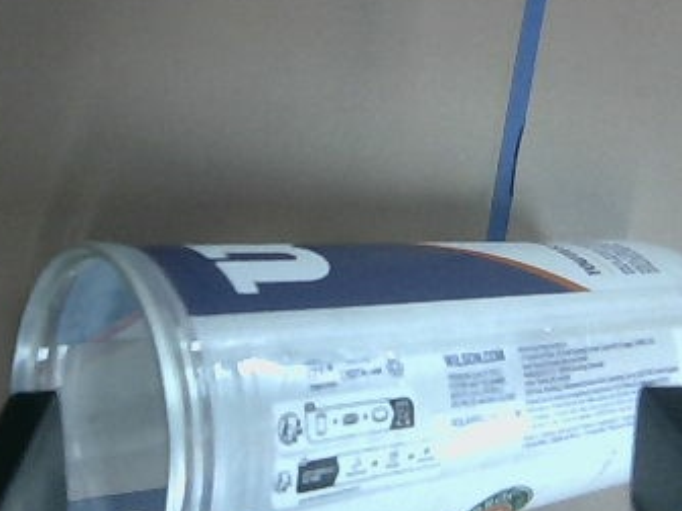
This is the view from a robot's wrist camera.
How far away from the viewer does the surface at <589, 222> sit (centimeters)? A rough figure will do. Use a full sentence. From where the picture was taken, the surface at <589, 222> is about 36 cm away.
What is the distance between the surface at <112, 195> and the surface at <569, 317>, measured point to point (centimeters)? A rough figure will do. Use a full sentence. Taking depth into account, the surface at <112, 195> and the surface at <569, 317> are 12 cm apart.
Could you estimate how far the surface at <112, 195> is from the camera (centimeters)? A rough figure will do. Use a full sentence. Relative to the camera, the surface at <112, 195> sits at a depth of 23 cm.
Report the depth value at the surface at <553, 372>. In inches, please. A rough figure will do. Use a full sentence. The camera is separated from the surface at <553, 372> by 9 in.
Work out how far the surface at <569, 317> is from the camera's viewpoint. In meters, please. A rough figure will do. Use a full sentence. The surface at <569, 317> is at a depth of 0.25 m.
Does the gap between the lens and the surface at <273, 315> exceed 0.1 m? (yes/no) Yes
